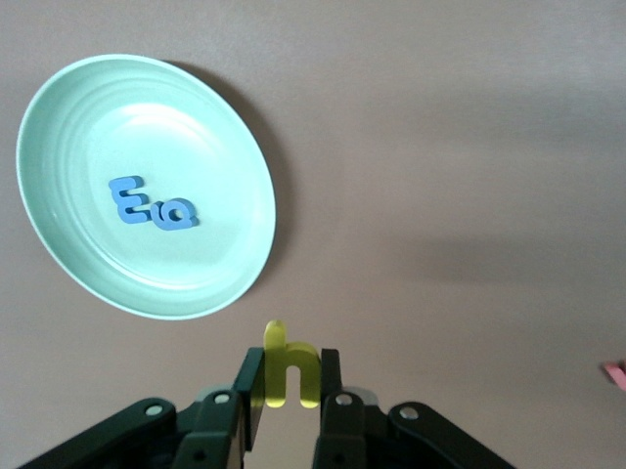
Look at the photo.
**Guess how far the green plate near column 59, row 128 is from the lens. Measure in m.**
about 0.279 m

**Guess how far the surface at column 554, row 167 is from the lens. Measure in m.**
about 0.255 m

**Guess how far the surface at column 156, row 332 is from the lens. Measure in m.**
about 0.354 m

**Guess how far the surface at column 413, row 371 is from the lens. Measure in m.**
about 0.332 m

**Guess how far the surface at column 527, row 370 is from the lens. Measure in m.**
about 0.317 m

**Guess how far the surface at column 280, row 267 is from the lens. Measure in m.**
about 0.311 m

